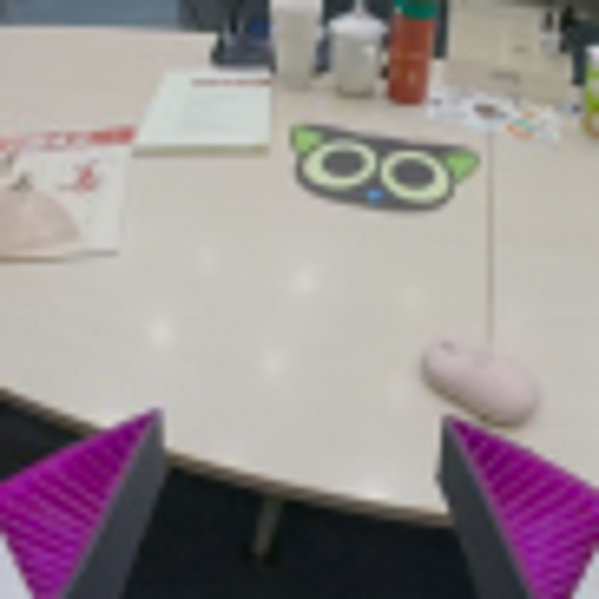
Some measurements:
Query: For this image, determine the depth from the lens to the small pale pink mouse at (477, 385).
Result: 447mm
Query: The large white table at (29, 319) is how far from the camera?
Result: 512mm
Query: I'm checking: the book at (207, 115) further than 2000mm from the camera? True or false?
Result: false
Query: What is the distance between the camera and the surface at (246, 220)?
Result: 626mm
